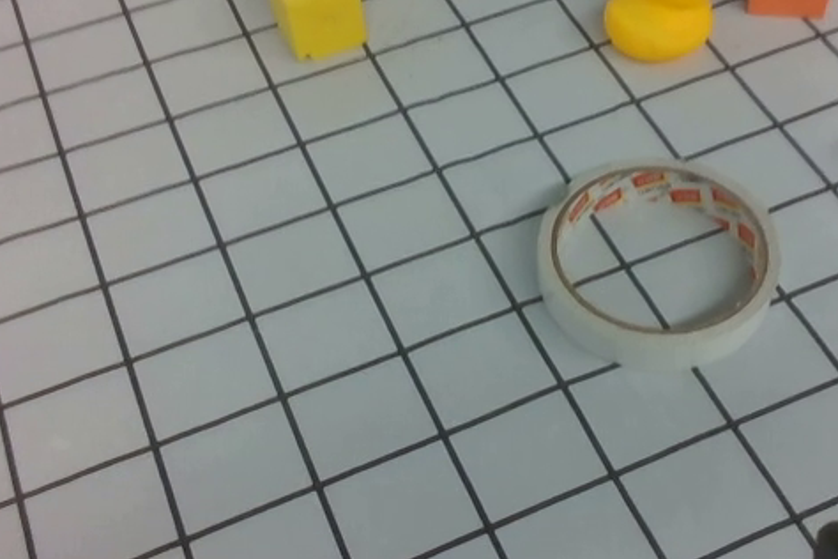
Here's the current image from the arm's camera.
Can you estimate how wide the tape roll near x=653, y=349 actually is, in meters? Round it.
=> roughly 0.09 meters
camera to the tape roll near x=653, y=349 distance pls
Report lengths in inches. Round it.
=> Roughly 15 inches from the viewpoint.
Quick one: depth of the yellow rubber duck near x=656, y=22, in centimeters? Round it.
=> It's roughly 48 centimeters from the lens.
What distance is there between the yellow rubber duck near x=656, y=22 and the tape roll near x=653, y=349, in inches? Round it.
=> About 7 inches, straight-line.
